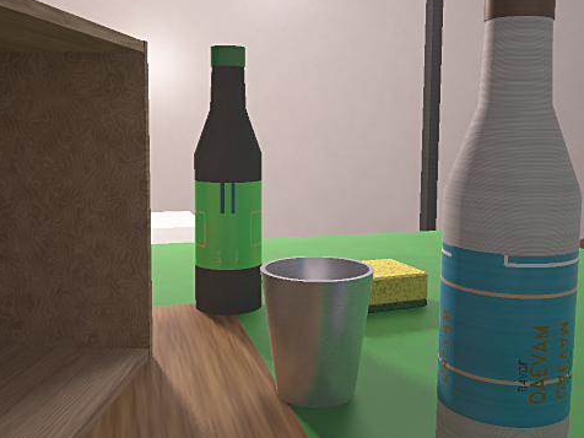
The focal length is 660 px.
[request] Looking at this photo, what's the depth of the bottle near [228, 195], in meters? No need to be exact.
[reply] 0.56 metres
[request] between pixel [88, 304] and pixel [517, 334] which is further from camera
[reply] pixel [88, 304]
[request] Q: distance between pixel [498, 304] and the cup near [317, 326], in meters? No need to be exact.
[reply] 0.13 metres
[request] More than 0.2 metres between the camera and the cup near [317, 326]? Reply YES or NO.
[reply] YES
